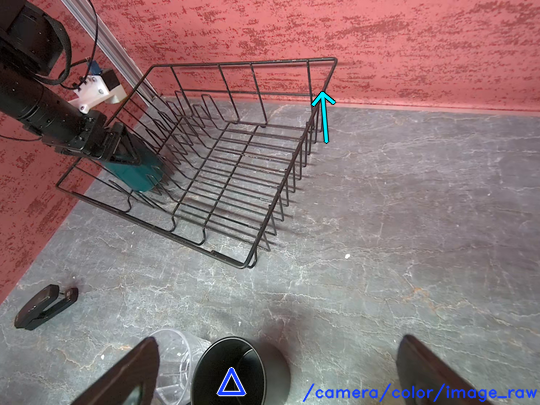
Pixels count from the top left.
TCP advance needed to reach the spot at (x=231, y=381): 13cm.
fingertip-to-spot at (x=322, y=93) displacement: 7cm to the right, 7cm up, 35cm forward.
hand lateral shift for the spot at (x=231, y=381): 6cm to the left.
